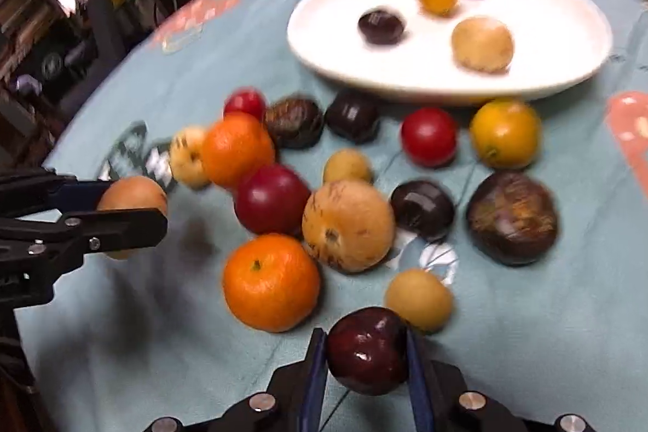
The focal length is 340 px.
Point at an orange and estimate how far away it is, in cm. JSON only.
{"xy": [270, 282], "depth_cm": 13.2}
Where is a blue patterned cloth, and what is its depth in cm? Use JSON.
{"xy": [586, 346], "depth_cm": 12.7}
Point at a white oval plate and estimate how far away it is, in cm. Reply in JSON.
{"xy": [562, 35], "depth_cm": 19.5}
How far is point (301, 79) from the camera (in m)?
0.226
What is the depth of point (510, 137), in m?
0.144
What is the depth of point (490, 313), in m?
0.143
